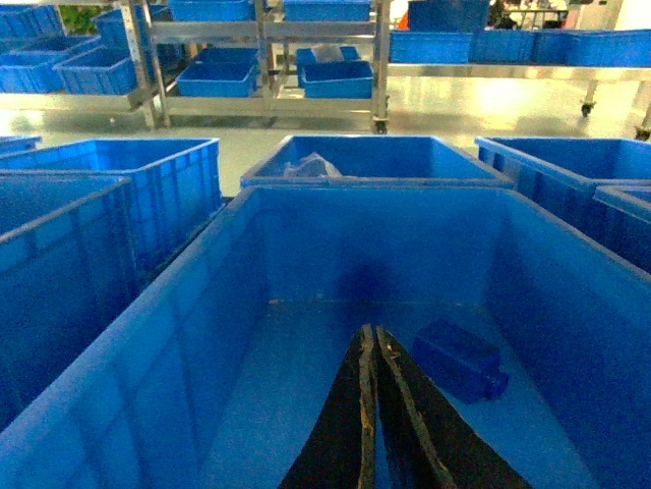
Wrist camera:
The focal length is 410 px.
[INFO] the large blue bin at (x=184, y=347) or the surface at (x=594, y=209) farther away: the surface at (x=594, y=209)
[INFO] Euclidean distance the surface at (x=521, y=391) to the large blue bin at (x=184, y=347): 30.9 cm
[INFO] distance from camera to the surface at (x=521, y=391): 39.2 cm
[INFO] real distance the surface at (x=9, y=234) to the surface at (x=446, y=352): 38.7 cm
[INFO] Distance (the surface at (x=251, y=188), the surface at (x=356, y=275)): 16.8 cm
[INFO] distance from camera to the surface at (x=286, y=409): 37.6 cm
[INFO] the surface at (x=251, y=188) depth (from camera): 48.2 cm
